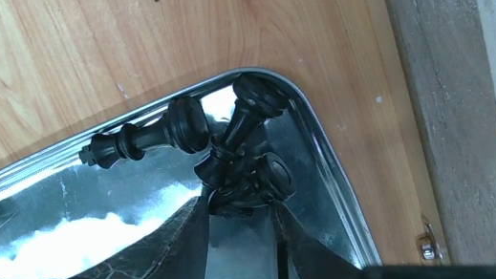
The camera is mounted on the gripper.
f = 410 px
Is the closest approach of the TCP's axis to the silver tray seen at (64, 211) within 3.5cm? no
